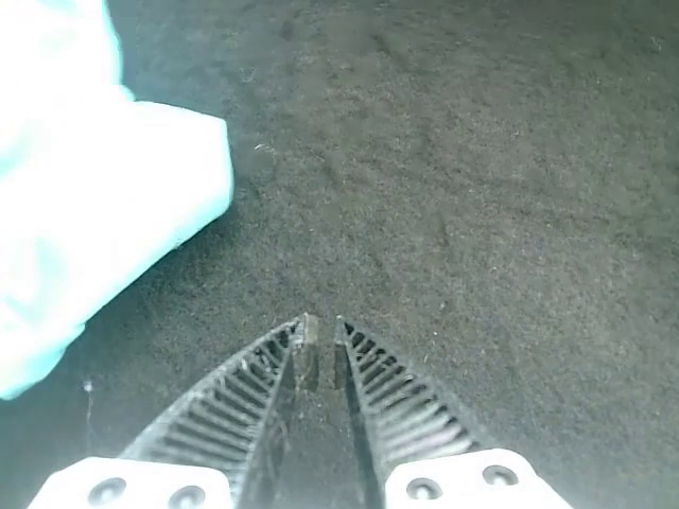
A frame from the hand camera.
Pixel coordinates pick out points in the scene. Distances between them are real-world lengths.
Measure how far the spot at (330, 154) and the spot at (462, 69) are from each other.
6.1 cm.
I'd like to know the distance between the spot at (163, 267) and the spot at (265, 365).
8.2 cm.
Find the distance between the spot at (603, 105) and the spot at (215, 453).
17.5 cm.
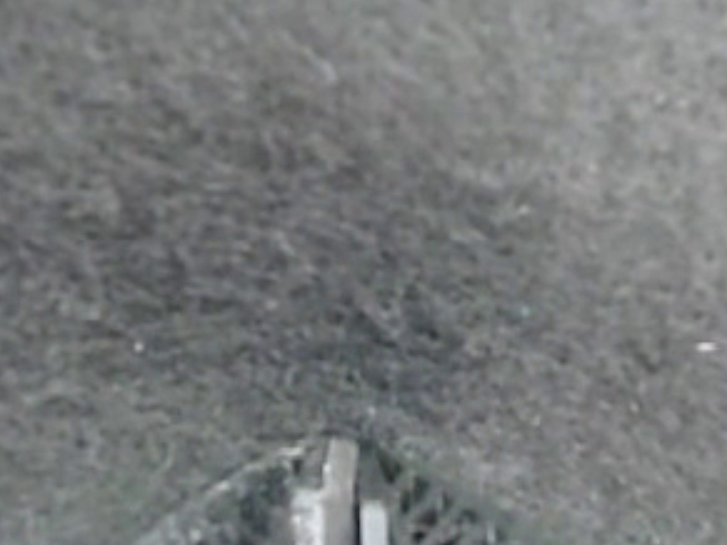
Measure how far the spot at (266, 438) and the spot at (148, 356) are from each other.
1.4 cm.
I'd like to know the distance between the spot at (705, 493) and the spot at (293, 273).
4.6 cm.
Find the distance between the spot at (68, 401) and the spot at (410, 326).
3.3 cm.
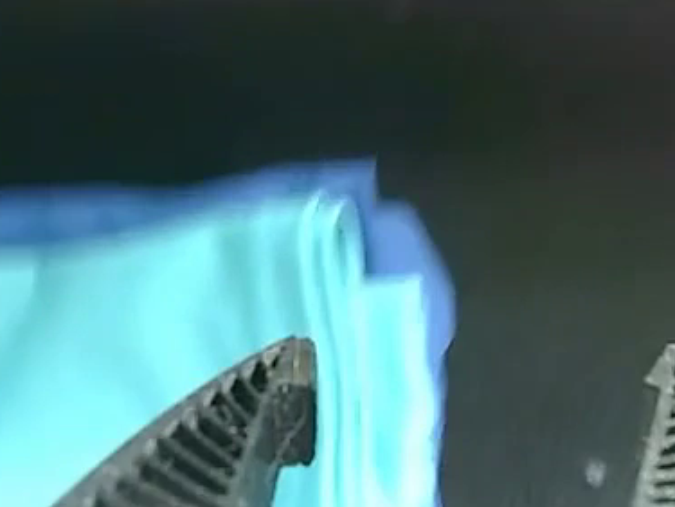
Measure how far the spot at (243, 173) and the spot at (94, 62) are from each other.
7.0 cm.
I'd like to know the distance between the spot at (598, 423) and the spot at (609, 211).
9.5 cm.
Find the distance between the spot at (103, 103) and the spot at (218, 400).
21.7 cm.
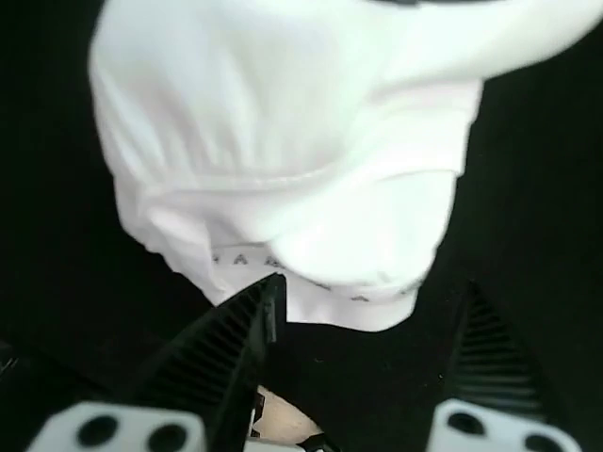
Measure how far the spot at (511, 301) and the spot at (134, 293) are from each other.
17.2 cm.
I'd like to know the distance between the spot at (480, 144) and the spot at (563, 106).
3.1 cm.
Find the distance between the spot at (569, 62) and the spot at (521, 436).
13.7 cm.
